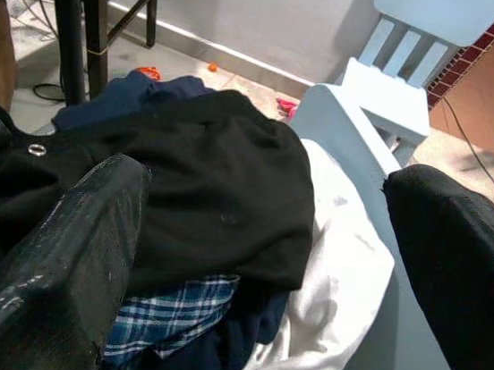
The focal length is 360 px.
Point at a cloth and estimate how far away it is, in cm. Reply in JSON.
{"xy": [132, 94], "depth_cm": 36.8}
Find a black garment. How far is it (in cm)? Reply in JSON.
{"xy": [463, 252], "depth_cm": 7.0}
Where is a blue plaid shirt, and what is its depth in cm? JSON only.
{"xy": [163, 322], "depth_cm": 19.3}
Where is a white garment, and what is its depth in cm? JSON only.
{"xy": [329, 315], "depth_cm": 27.8}
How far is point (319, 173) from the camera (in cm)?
37.4
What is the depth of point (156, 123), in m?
0.31
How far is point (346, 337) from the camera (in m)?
0.27
